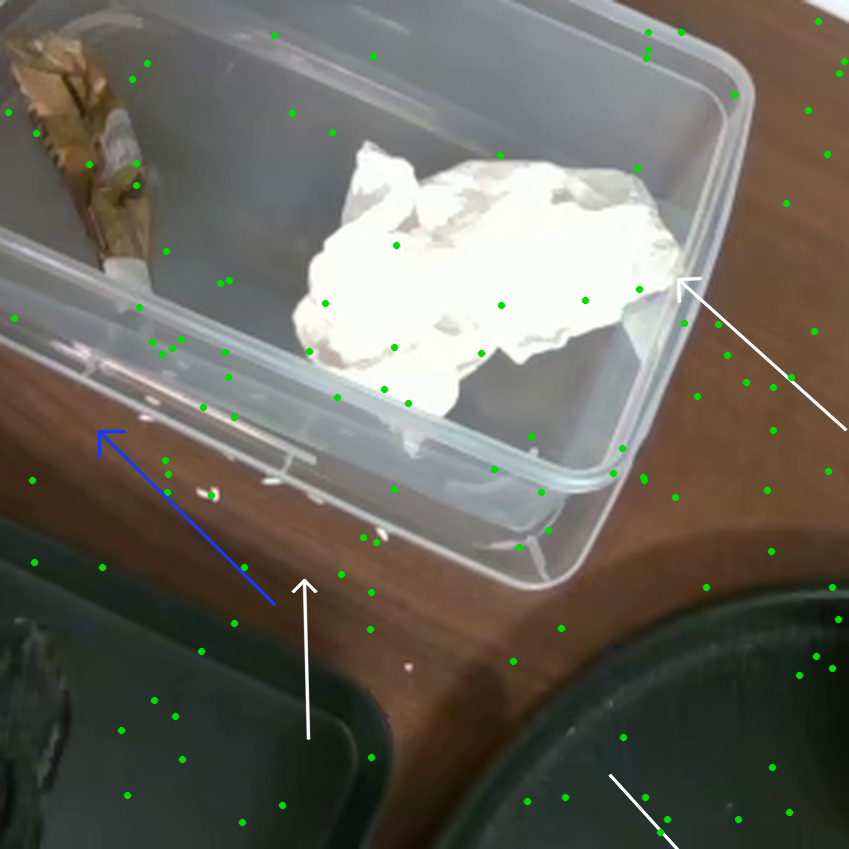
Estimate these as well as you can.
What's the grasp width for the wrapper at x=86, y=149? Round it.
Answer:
4 cm.
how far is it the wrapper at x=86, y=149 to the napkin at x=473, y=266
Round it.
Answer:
17 cm.
